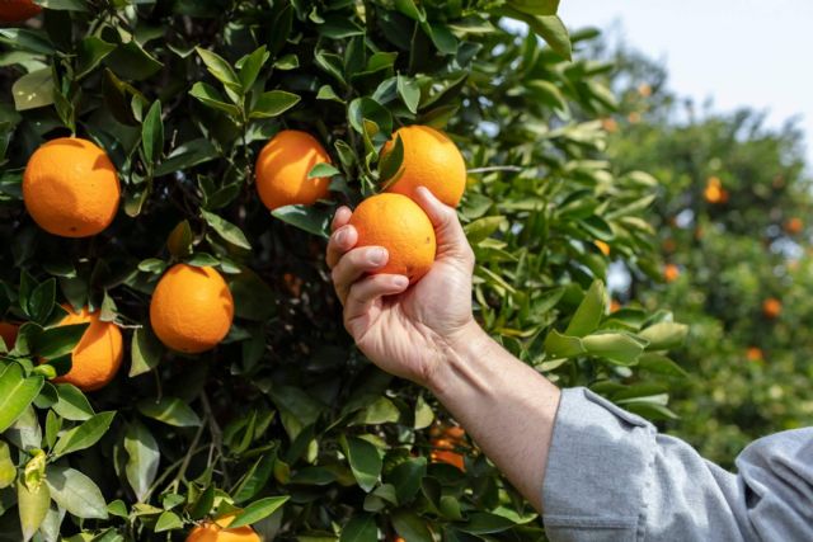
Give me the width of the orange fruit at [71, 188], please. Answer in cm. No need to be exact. 8 centimeters
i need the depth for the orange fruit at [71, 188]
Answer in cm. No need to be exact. 98 centimeters
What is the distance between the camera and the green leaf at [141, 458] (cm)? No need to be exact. 104 centimeters
